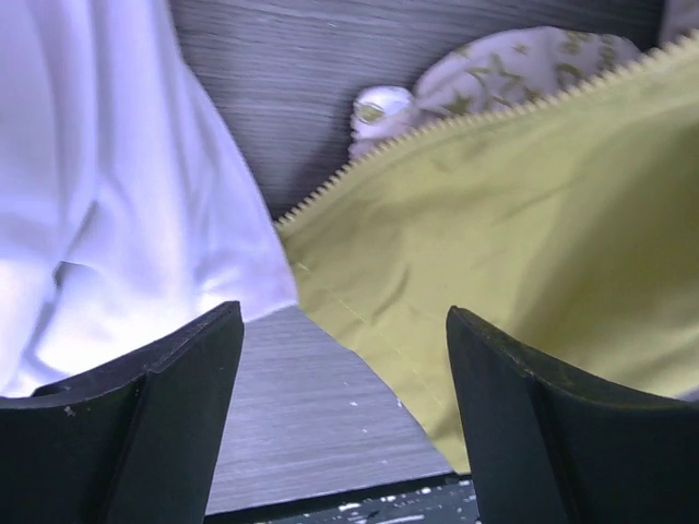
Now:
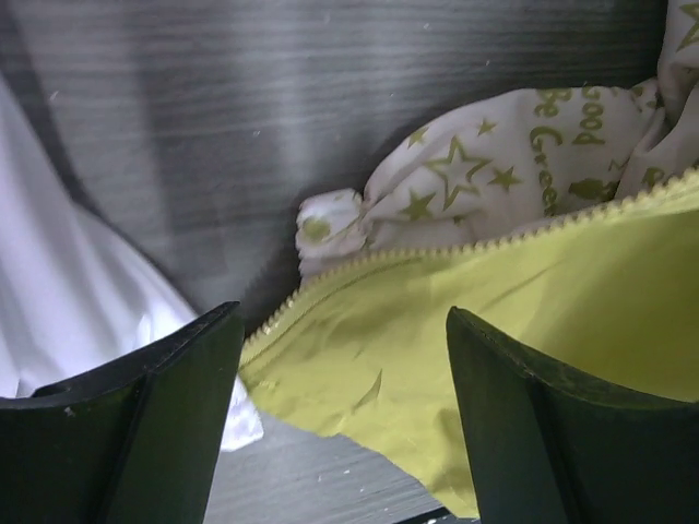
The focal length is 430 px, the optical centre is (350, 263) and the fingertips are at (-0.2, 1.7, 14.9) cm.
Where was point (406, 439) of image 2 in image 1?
[415, 373]
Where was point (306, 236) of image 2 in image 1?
[360, 118]
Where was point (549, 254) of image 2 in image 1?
[566, 168]
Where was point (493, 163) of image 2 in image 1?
[524, 82]
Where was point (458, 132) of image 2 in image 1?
[497, 51]
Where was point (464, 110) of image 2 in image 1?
[503, 36]
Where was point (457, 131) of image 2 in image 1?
[496, 50]
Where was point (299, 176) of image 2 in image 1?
[361, 71]
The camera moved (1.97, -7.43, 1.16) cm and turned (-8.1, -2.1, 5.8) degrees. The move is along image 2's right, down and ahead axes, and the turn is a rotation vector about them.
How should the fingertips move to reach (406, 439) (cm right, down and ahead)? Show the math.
In image 1: (415, 373)
Lens distortion: small
Without the rotation = (415, 373) rotated by (8.1, 2.1, -5.8) degrees = (437, 303)
Parallax in y = 303 - 439 = -136 px
Pixels from centre = 303 - 263 = 40 px
Depth = (focal length · move down - pixels from centre · move ahead) / parallax = (430 · (-7.43) - 40 · 1.16) / (-136) = (-3194.9 - 46.4) / (-136) = -3241.3 / (-136) = 23.8 cm
Right of the camera = (x - centre x) · depth / focal length = (406 - 350) · 23.8 / 430 = 3.1 cm
Down from the camera = (y - centre y) · depth / focal length = (439 - 263) · 23.8 / 430 = 9.7 cm
Offset = (right, down, depth) - fingertips = (3.1, 9.7, 23.8) - (-0.2, 1.7, 14.9) = (3.3, 8.0, 8.9) cm
Would the fingertips close on that exact spot? no
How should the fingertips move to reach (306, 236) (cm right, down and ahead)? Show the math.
In image 1: (360, 118)
Lens distortion: small
Without the rotation = (360, 118) rotated by (8.1, 2.1, -5.8) degrees = (358, 45)
Parallax in y = 45 - 236 = -191 px
Pixels from centre = 45 - 263 = -218 px
Depth = (focal length · move down - pixels from centre · move ahead) / parallax = (430 · (-7.43) - (-218) · 1.16) / (-191) = (-3194.9 - (-252.88)) / (-191) = -2942.02 / (-191) = 15.4 cm
Right of the camera = (x - centre x) · depth / focal length = (306 - 350) · 15.4 / 430 = -1.6 cm
Down from the camera = (y - centre y) · depth / focal length = (236 - 263) · 15.4 / 430 = -1.0 cm
Offset = (right, down, depth) - fingertips = (-1.6, -1.0, 15.4) - (-0.2, 1.7, 14.9) = (-1.4, -2.7, 0.5) cm
Would the fingertips close on that exact spot? no
